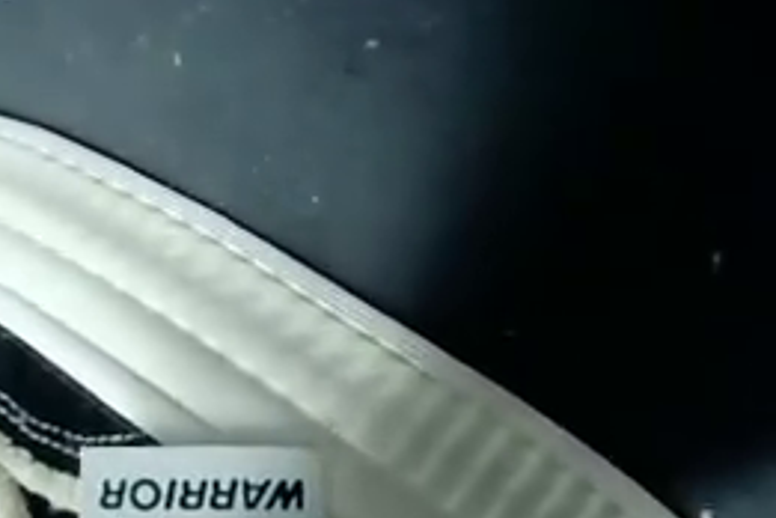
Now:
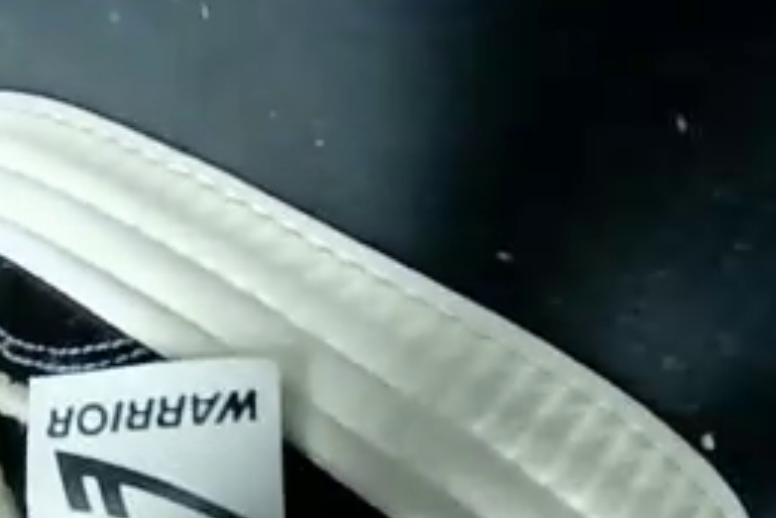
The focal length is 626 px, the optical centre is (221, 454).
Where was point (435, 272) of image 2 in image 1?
[439, 337]
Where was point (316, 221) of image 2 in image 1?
[319, 278]
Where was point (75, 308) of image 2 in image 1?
[83, 392]
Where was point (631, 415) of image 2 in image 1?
[629, 500]
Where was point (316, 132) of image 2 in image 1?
[319, 207]
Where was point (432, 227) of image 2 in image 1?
[444, 309]
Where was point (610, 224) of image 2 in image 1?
[631, 346]
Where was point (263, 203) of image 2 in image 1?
[264, 258]
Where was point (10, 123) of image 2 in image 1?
out of view
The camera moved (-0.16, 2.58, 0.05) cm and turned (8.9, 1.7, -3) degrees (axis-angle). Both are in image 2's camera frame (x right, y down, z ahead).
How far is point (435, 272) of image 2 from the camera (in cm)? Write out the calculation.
Same point in image 1: (439, 337)
Lens distortion: too large to triangulate
Estimated depth ≈ 8.5 cm
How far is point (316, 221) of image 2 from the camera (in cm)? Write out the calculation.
Same point in image 1: (319, 278)
Lens distortion: too large to triangulate
Estimated depth ≈ 9.2 cm
